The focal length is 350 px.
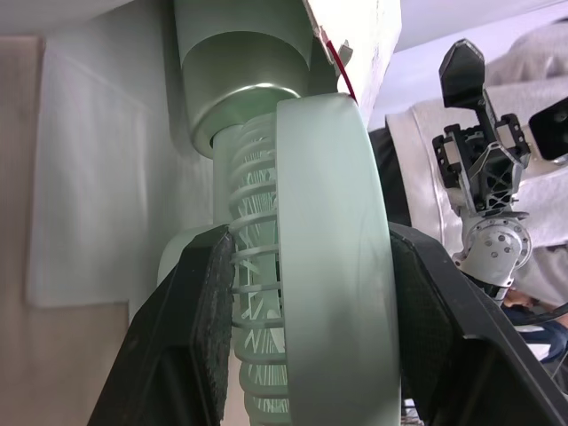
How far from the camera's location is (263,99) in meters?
0.138

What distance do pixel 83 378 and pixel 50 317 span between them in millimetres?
21

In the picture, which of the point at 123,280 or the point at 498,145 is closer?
the point at 123,280

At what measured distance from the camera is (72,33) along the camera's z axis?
4.41 inches

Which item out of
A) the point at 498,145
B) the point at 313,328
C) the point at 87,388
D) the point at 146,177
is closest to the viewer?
the point at 313,328

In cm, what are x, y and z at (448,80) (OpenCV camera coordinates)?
(12.1, -9.9, 25.8)

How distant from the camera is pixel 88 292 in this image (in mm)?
102

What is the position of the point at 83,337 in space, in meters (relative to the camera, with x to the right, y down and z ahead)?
(-0.058, 0.035, 0.098)

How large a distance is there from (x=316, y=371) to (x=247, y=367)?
25 millimetres

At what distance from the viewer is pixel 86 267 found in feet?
0.338

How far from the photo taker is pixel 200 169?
0.174m

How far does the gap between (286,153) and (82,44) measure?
88 millimetres

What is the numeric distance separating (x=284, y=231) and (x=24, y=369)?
0.071 metres

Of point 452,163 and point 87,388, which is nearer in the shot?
point 87,388

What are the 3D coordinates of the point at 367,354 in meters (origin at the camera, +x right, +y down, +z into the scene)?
(0.016, 0.027, 0.066)

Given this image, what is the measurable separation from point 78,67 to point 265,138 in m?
0.069

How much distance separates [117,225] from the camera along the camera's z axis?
11.7 cm

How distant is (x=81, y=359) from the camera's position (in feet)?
0.315

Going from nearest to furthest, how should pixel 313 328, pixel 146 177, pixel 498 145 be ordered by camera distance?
pixel 313 328
pixel 146 177
pixel 498 145

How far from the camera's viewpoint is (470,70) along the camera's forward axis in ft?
0.808

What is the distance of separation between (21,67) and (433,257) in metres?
0.116

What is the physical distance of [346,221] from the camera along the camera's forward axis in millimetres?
72

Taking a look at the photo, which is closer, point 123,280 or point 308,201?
point 308,201
